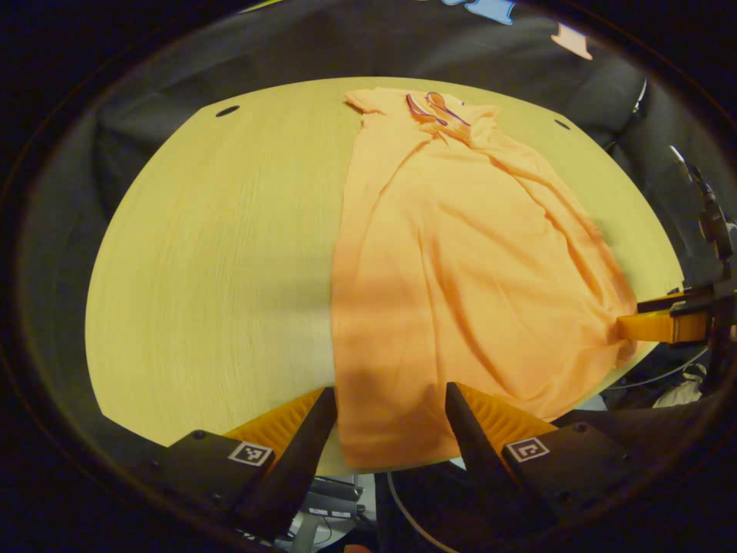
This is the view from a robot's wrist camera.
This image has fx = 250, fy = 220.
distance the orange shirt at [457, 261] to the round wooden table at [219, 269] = 20.2 cm
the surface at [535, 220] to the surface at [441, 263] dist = 13.8 cm
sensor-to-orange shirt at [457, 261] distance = 19.1 cm
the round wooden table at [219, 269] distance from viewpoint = 18.5 cm
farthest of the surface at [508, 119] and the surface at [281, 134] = The surface at [508, 119]
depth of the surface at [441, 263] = 19.0 cm
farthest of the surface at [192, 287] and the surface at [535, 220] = The surface at [535, 220]
